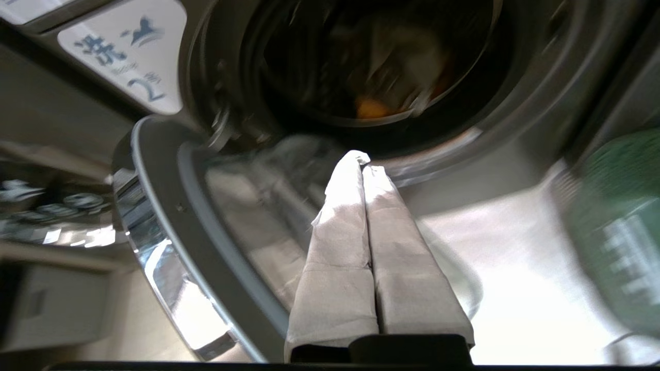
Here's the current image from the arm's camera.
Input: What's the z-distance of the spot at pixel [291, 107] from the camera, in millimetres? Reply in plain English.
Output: The spot at pixel [291, 107] lies at roughly 647 millimetres from the camera.
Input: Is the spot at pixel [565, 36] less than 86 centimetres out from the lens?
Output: Yes
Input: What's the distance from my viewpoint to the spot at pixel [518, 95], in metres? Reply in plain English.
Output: The z-distance from the camera to the spot at pixel [518, 95] is 0.57 metres.
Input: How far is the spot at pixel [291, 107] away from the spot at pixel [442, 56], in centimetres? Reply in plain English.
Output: The 3D distance between the spot at pixel [291, 107] and the spot at pixel [442, 56] comes to 31 centimetres.
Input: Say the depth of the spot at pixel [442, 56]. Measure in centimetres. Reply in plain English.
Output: From the viewpoint of this photo, the spot at pixel [442, 56] is 65 centimetres away.
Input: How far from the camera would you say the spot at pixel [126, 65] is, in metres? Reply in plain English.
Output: The z-distance from the camera to the spot at pixel [126, 65] is 0.36 metres.
